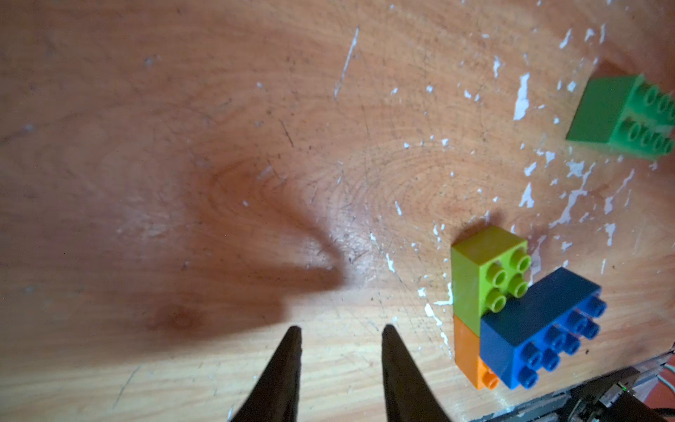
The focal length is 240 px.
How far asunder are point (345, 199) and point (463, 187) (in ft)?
0.214

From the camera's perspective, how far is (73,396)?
3.26 inches

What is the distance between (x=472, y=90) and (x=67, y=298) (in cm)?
16.4

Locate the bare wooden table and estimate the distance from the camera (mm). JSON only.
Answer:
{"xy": [183, 109], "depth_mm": 69}

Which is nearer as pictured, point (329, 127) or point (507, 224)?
point (329, 127)

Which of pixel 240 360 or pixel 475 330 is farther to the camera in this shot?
pixel 475 330

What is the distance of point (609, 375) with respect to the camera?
0.345 metres

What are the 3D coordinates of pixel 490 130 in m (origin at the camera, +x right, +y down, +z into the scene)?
(0.073, -0.034, 0.115)

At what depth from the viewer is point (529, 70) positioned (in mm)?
113

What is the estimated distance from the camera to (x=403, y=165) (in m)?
0.103

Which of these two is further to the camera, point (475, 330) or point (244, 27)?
point (475, 330)

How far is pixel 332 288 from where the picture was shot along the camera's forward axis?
109mm

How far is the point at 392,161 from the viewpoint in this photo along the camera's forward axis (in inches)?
3.96

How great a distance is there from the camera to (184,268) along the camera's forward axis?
0.083 metres

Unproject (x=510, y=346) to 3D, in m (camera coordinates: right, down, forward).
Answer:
(0.083, 0.065, 0.115)

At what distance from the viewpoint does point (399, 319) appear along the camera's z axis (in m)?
0.134

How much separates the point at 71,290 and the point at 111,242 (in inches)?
0.73

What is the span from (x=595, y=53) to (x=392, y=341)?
0.571 feet
